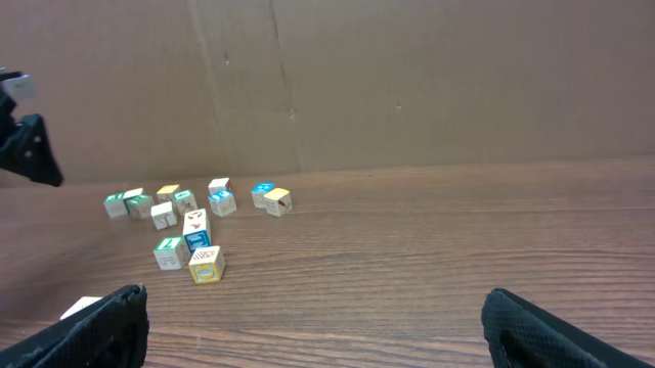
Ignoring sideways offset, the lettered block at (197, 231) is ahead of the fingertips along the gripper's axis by 30.1 cm.
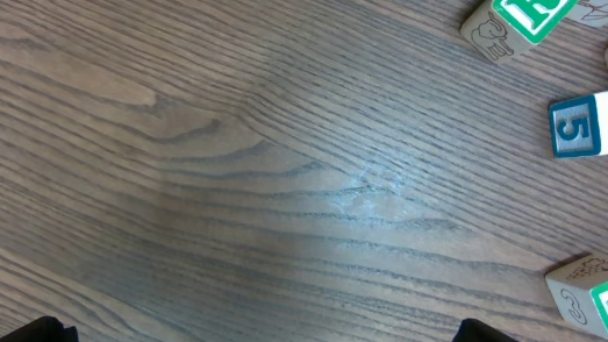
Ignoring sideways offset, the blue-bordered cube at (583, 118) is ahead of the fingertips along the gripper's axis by 11.6 cm.
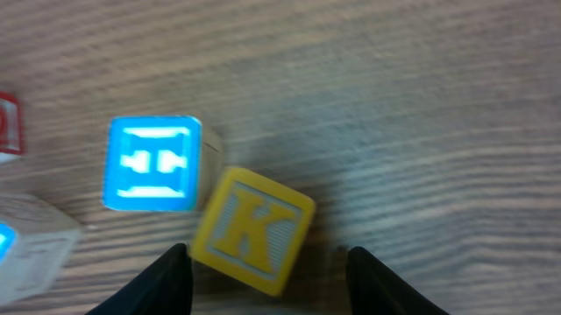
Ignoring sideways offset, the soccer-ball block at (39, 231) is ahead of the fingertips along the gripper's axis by 0.7 cm.
